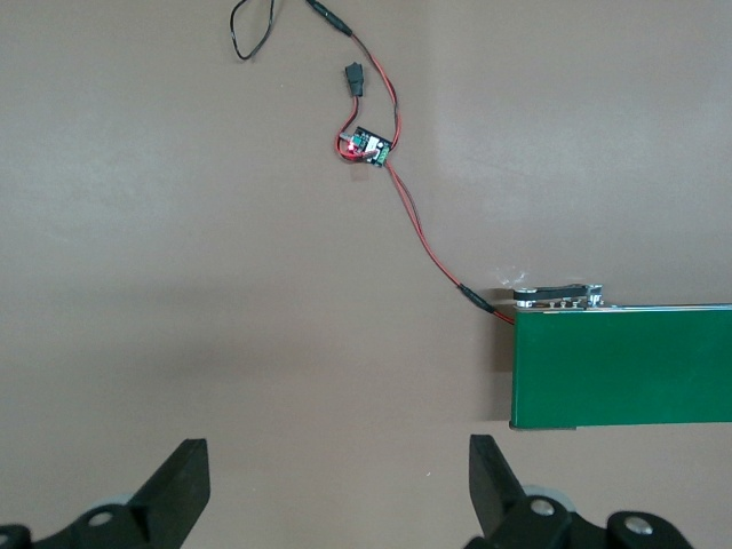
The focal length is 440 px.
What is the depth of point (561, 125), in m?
0.570
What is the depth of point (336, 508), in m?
0.641
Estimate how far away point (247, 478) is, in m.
0.631
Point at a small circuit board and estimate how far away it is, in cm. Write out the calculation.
Position in the image: (364, 142)
Opposite edges: (349, 137), (387, 156)
Size in the image = sqrt((387 - 349)^2 + (156 - 137)^2) = 42 px
True size ≈ 5.3 cm
Distance from the camera = focal length * true size / size in the image = 440 * 5.3 / 42 = 55.5 cm
